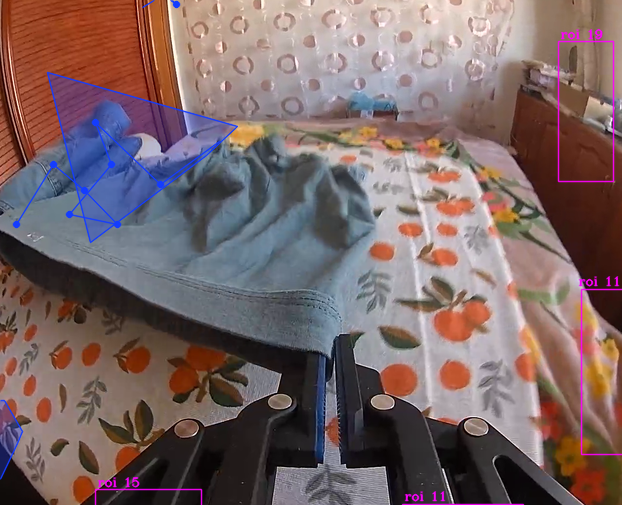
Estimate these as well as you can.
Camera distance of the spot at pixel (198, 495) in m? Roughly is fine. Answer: 0.05 metres
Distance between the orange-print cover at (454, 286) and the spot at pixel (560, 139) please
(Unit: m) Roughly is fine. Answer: 1.42 metres
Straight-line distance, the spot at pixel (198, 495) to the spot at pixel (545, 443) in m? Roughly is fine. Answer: 0.41 metres
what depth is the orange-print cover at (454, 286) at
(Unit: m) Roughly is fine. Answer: 0.17 metres
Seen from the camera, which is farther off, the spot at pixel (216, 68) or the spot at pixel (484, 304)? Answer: the spot at pixel (216, 68)
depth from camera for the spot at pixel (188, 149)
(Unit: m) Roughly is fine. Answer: 1.04 metres
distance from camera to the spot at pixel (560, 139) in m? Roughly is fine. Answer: 0.97 metres
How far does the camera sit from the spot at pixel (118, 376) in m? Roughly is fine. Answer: 0.14 metres
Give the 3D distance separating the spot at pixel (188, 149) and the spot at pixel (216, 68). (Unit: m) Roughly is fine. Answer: 1.06 metres
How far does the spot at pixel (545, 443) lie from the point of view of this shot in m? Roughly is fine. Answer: 0.23 metres
